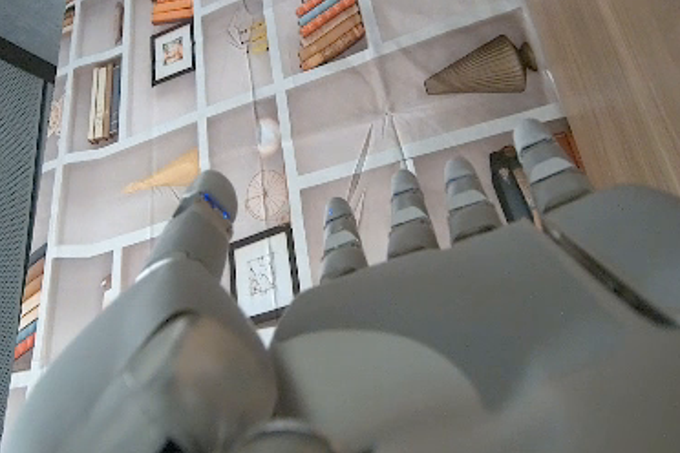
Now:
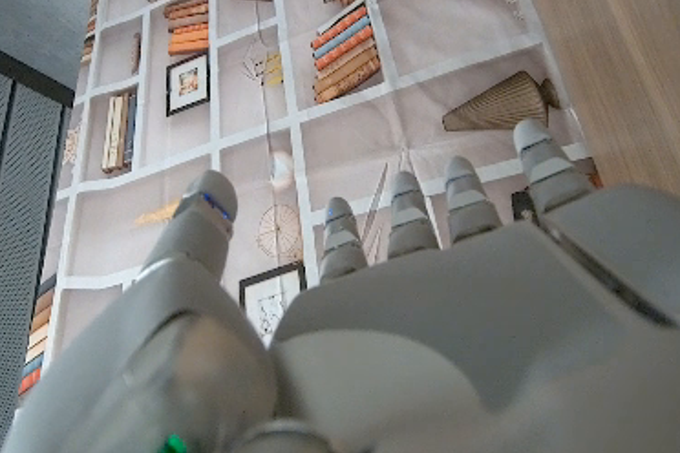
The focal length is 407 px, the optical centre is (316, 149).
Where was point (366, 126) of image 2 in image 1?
[350, 92]
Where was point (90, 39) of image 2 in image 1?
[71, 9]
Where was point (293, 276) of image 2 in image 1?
[281, 237]
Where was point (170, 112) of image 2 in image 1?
[156, 81]
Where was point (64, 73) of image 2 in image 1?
[44, 47]
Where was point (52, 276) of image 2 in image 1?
[42, 246]
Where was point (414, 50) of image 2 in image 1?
[397, 15]
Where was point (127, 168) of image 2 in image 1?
[113, 139]
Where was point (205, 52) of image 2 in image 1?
[189, 20]
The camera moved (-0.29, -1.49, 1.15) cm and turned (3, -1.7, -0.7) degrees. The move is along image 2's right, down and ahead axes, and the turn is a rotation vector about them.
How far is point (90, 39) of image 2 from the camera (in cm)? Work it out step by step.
In image 1: (71, 9)
Lens distortion: small, but non-square pixels can throw off triangulation
Estimated depth ≈ 92.7 cm
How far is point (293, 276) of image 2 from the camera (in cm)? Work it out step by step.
In image 1: (281, 237)
Lens distortion: small, but non-square pixels can throw off triangulation
Estimated depth ≈ 52.6 cm
